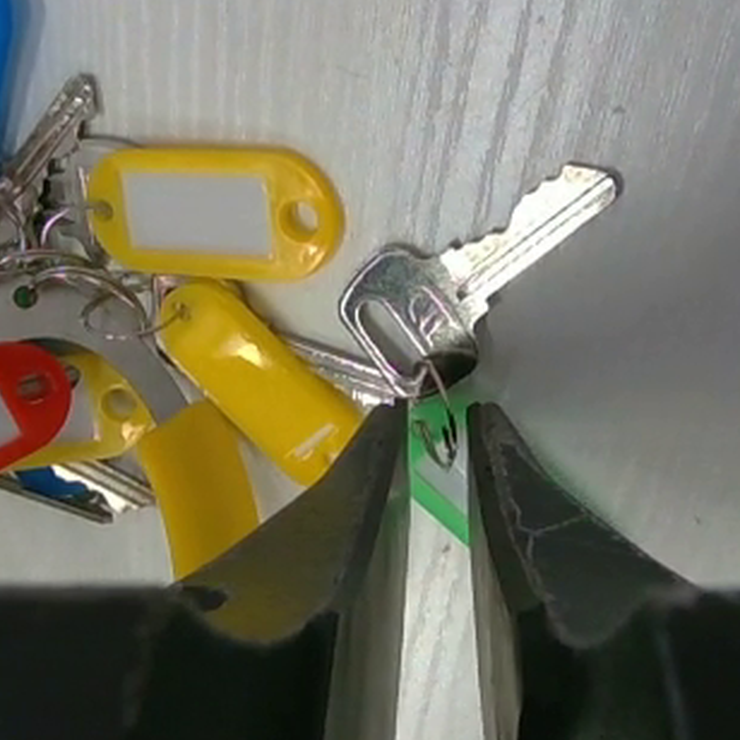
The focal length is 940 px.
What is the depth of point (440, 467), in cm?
16.4
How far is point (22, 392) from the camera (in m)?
0.17
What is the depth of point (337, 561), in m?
0.08
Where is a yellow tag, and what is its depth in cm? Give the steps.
Position in the image: (239, 215)
Edges: (215, 147), (215, 275)
Span in pixels = 275 − 147 = 128 px
Actual span ≈ 2.2 cm
Distance from the camera = focal length × actual span ÷ span in pixels = 940 × 2.2 ÷ 128 = 16.2 cm
